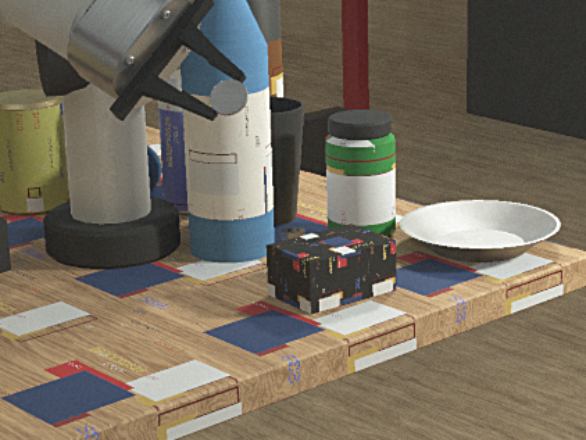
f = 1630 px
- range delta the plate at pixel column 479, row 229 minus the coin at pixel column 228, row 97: 0.6 metres
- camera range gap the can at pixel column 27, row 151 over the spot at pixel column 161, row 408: 0.4 metres
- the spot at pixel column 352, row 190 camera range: 1.5 metres
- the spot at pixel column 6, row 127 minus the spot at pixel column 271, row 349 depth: 0.3 metres
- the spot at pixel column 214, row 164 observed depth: 1.4 metres
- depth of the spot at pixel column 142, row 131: 1.4 metres
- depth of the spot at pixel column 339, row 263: 1.3 metres
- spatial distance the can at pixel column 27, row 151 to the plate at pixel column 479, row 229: 0.4 metres
